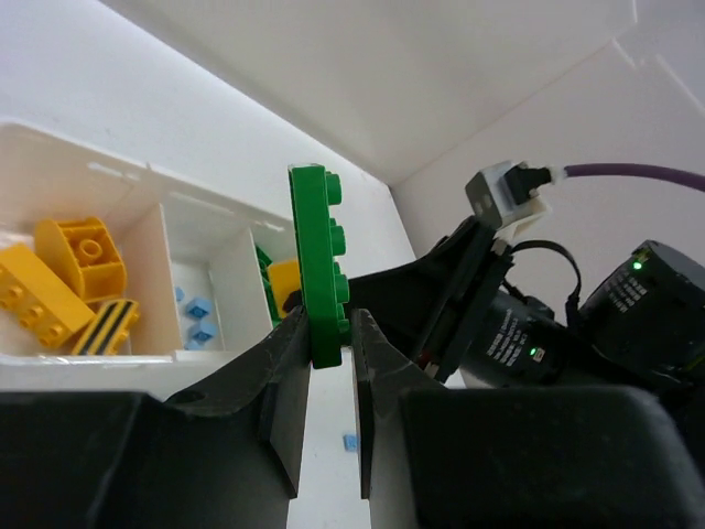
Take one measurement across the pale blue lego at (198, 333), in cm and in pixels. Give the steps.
Physical span ≈ 2.3 cm
Edges: (189, 338), (215, 325)
Apparent span = √((215 - 189)² + (338 - 325)²) = 29 px
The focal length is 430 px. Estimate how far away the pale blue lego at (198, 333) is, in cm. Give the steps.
Depth = focal length × physical span / apparent span = 430 × 2.3 / 29 = 34.1 cm
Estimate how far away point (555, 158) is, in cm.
82.0
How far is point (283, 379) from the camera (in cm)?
8.7
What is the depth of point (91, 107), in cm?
40.2
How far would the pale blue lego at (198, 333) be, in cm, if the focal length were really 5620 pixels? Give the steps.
Depth = focal length × physical span / apparent span = 5620 × 2.3 / 29 = 445.7 cm
